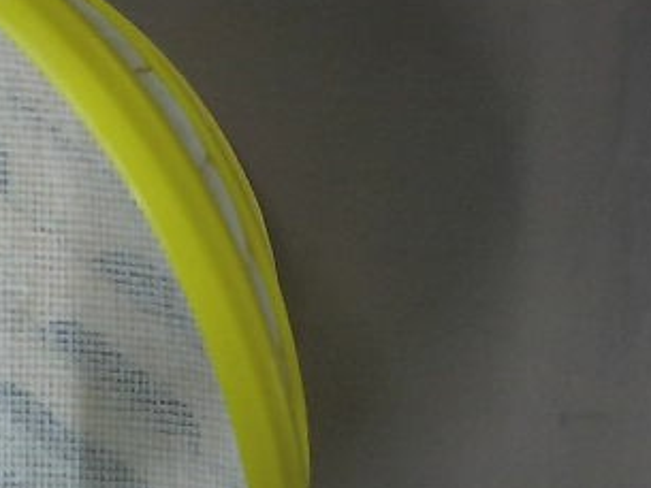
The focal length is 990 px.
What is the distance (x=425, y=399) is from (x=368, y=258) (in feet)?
0.129

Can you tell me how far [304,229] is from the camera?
0.248 meters

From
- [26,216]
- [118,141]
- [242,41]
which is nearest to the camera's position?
[118,141]

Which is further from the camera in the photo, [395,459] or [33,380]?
[395,459]

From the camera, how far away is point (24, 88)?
149 mm

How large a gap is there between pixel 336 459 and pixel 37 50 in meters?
0.165

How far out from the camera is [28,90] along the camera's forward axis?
0.148 meters

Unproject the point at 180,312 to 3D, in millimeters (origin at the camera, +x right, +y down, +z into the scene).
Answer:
(-23, 11, 157)

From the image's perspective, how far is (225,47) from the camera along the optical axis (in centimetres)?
24.0

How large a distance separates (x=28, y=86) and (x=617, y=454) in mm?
183

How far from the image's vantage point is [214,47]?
0.786 ft

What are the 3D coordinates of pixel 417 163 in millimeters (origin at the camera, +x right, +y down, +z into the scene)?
(22, -20, 248)

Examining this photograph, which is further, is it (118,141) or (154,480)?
(154,480)

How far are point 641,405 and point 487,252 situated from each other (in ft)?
0.183

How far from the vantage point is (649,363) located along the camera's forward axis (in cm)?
26.1

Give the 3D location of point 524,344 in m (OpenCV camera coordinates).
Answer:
(0.049, 0.025, 0.258)

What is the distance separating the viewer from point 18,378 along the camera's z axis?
16.0cm

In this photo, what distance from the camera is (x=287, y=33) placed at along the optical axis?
0.788ft

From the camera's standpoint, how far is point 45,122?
0.493ft

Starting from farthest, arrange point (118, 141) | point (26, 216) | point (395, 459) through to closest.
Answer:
1. point (395, 459)
2. point (26, 216)
3. point (118, 141)

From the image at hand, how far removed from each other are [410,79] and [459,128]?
0.67 inches

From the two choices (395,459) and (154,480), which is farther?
(395,459)

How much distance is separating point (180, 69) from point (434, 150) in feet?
0.215
